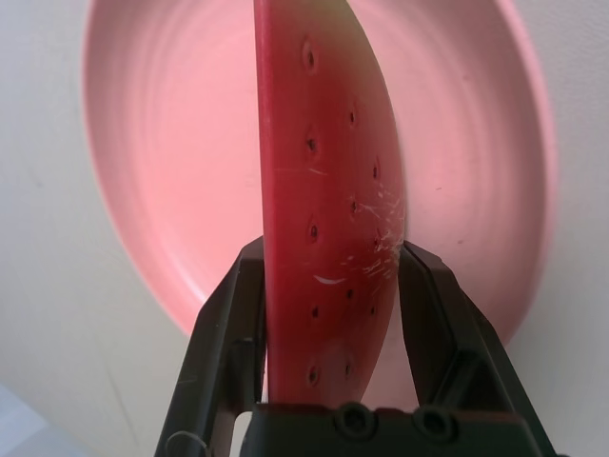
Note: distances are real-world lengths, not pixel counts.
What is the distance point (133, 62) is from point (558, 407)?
0.214m

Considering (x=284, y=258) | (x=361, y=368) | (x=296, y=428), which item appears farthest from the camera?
(x=361, y=368)

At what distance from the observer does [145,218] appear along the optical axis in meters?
0.201

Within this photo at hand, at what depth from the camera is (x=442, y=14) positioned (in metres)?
0.106

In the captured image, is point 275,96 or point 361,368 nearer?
point 275,96

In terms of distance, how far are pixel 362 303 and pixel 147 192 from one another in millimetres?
140

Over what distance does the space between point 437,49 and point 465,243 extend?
64 mm

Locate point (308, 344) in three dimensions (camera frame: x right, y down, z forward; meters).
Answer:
(0.001, 0.027, 0.089)

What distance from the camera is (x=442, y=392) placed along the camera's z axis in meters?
0.083

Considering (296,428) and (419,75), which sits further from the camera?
(419,75)

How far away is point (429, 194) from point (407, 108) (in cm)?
3.0

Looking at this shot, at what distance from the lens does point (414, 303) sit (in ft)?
0.344

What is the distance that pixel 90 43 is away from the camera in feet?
0.523

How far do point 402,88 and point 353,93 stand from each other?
4.2 centimetres

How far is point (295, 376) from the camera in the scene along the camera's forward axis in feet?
0.286

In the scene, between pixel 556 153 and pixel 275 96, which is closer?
pixel 275 96

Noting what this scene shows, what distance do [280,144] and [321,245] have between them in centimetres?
2.6

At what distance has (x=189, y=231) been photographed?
195mm

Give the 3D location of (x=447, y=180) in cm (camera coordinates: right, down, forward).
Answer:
(4.8, -1.7, 12.6)

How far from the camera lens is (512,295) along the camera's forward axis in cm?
12.4

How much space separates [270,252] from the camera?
7.9cm

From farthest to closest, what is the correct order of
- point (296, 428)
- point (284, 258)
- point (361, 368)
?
point (361, 368)
point (284, 258)
point (296, 428)

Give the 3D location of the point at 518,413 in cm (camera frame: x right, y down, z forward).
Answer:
(3.8, 3.3, 6.7)
